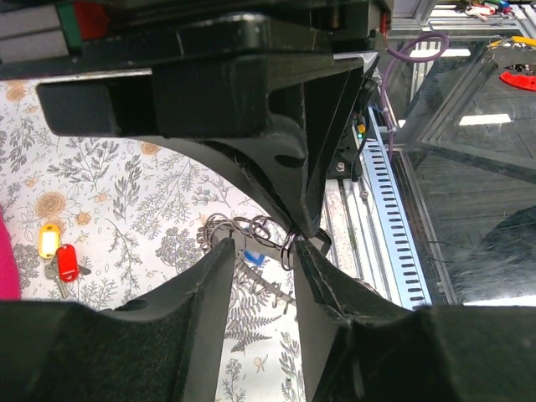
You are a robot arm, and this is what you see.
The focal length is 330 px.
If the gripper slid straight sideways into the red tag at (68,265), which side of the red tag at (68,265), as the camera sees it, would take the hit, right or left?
Right.
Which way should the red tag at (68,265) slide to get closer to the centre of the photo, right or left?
Right.
